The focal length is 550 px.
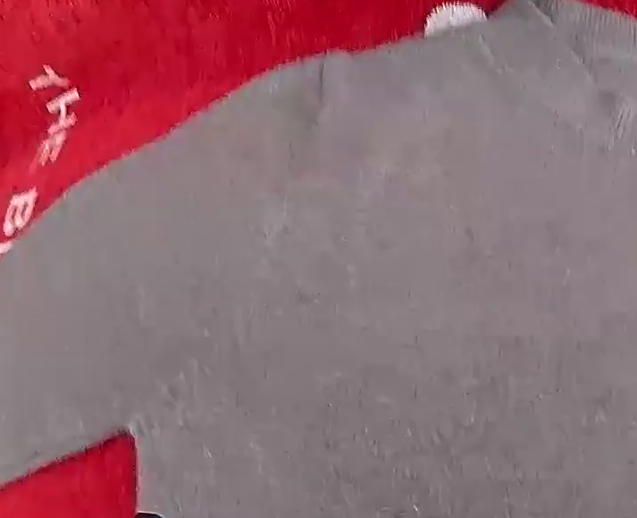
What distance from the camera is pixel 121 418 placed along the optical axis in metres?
0.274

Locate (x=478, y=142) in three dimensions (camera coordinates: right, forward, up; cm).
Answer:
(8.4, 28.6, 6.5)

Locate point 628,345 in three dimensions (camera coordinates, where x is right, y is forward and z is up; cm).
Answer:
(13.7, 21.5, -3.5)

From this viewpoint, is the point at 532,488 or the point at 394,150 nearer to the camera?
the point at 532,488

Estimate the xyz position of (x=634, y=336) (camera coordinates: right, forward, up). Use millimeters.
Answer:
(140, 215, -31)

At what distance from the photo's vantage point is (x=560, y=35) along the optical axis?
304 millimetres

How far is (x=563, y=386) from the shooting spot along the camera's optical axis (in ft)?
0.709

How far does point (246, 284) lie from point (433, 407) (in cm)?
11.7

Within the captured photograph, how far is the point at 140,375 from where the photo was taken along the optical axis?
0.923 feet

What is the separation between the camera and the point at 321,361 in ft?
0.840

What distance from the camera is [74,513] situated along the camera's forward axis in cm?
26.9

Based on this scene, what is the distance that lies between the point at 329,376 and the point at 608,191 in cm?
16.8

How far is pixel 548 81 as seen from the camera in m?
0.293

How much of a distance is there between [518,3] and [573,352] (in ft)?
0.741

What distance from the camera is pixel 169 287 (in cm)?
30.0

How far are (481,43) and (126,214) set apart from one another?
24.1cm

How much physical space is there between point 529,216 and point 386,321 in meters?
0.088

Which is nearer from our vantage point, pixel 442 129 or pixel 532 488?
pixel 532 488

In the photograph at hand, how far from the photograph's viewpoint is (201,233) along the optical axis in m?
0.311

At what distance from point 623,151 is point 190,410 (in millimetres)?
263
